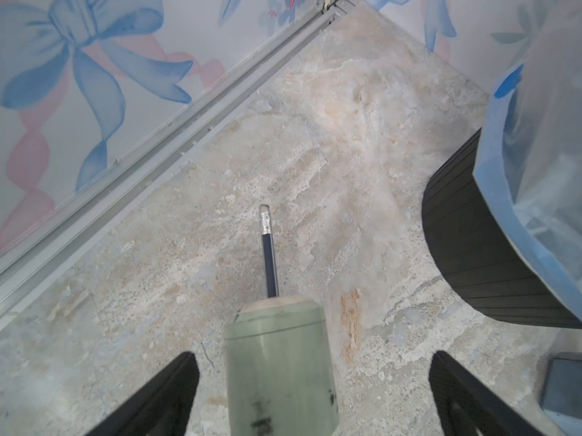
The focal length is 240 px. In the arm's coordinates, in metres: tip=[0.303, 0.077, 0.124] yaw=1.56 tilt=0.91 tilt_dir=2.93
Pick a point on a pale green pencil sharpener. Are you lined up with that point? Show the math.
Pale green pencil sharpener: pixel (278, 362)
Going straight down, the gripper lands at: (303, 355)
Error right in the image ≈ -0.012 m
Error up in the image ≈ -0.002 m
Image right, in the arm's axes = (cos(yaw), sin(yaw)) = (cos(1.56), sin(1.56)) = (0.011, 1.000)
Image up, in the arm's axes = (-sin(yaw), cos(yaw)) = (-1.000, 0.011)
Move = error right * image right + error up * image up = -0.012 * (0.011, 1.000) + (-0.002) * (-1.000, 0.011) = (0.002, -0.012) m
Target = tip + move = (0.303, 0.077) + (0.002, -0.012) = (0.305, 0.065) m
Length of the move = sqrt(0.002^2 + (-0.012)^2) = 0.012 m
Lined up (within 0.02 m)? 0.012 < 0.02, so yes
